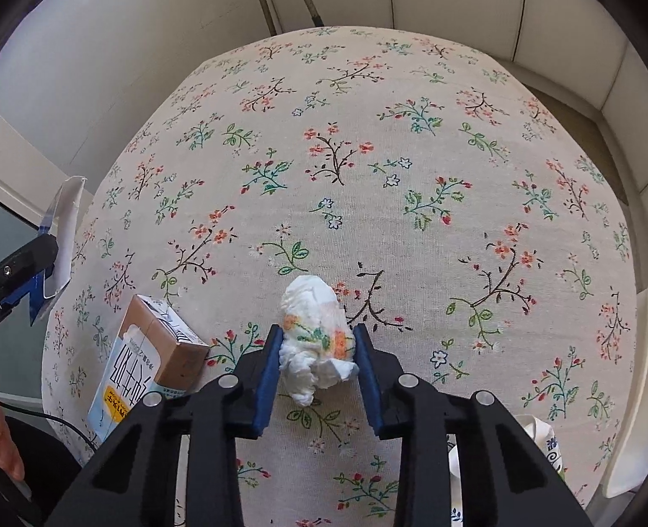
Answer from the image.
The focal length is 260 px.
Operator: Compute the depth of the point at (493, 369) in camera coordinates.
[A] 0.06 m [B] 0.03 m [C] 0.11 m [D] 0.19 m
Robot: C
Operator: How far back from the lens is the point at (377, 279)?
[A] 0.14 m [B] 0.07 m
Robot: A
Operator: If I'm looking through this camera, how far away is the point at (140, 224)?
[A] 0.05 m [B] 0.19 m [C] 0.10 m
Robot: B
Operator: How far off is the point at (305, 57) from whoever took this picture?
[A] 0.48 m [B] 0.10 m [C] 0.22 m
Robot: C
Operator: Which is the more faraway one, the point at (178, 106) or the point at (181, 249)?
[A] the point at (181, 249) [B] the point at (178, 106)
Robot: B
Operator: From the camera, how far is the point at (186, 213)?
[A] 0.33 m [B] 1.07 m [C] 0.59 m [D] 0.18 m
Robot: D
